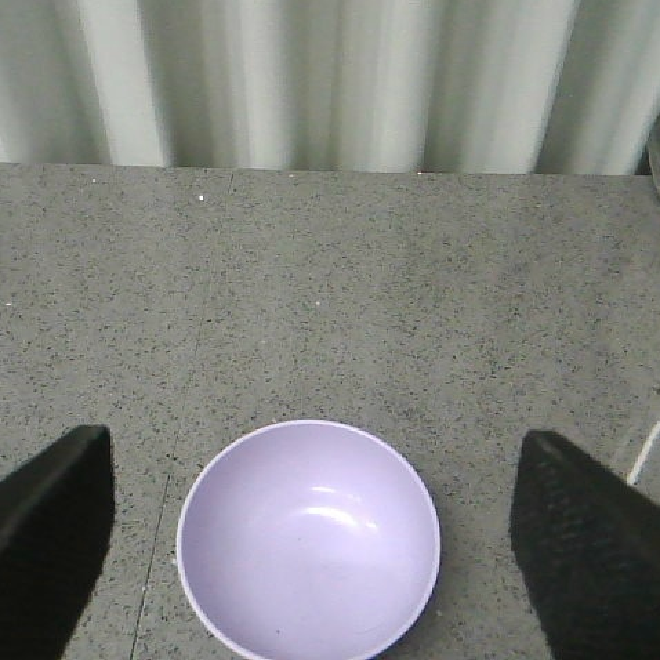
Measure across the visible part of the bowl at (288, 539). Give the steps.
Physical size ≈ 13.2 cm
Edge pixels: (177, 539), (439, 539)
Size in pixels = 439 − 177 = 262 px
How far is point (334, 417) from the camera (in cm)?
47.3
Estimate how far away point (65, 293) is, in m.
0.563
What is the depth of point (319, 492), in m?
0.407
